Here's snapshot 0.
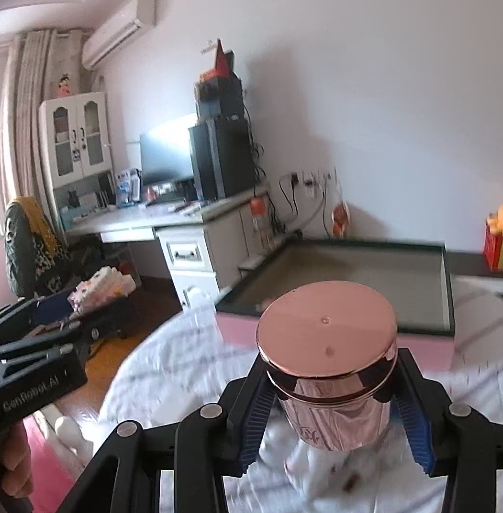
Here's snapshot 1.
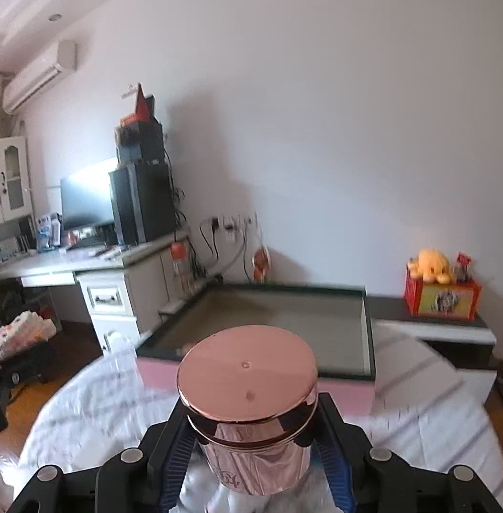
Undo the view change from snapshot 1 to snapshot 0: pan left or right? right
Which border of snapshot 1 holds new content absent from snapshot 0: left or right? right
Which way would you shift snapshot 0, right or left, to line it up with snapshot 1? left
